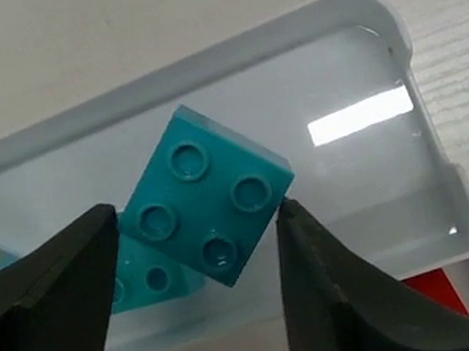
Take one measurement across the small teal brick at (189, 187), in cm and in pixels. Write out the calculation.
Actual size: about 3.3 cm
Edge pixels: (147, 166), (266, 227)
Size in the image = sqrt((266 - 147)^2 + (227 - 166)^2) = 134 px
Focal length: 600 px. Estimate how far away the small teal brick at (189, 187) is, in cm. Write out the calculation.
Distance from the camera = focal length * actual size / size in the image = 600 * 3.3 / 134 = 14.8 cm
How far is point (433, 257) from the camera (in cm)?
18.6
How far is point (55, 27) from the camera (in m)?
0.230
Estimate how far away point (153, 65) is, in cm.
21.8
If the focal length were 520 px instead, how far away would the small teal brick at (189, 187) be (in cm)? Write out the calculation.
Distance from the camera = focal length * actual size / size in the image = 520 * 3.3 / 134 = 12.8 cm
